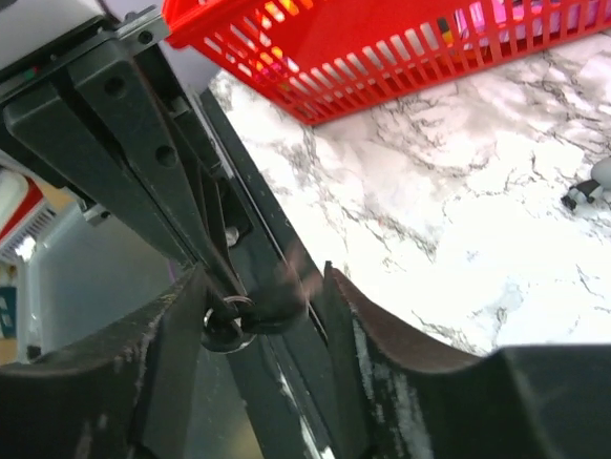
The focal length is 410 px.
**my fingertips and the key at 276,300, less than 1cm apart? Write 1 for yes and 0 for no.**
0

